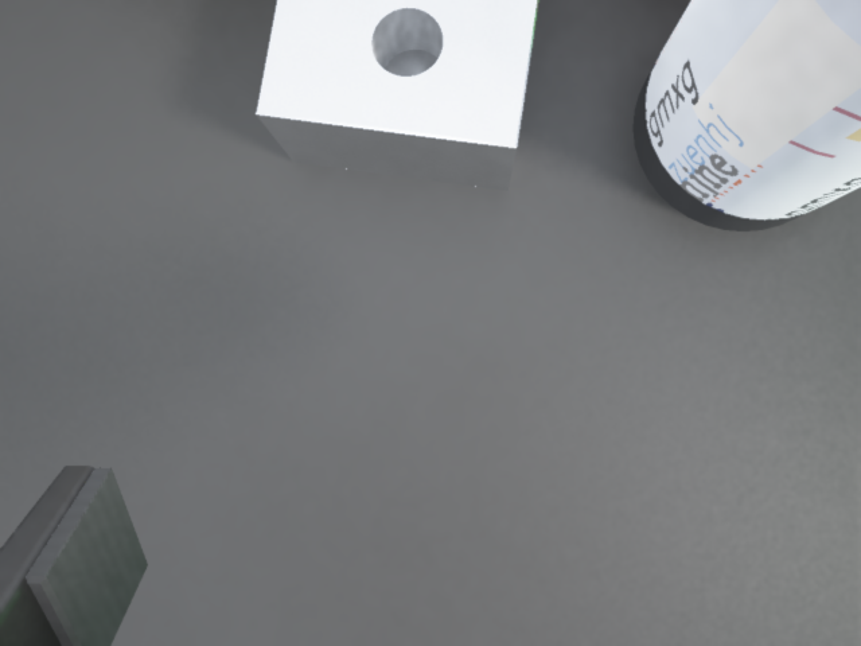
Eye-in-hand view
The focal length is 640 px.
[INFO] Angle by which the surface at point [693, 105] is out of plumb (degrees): 0
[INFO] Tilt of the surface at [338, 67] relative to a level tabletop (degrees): 0
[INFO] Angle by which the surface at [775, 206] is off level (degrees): 90
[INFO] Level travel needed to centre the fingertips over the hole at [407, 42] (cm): 11.0
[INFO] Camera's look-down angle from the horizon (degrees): 84
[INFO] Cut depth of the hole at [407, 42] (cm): 2.2
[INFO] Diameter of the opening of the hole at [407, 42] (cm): 1.9
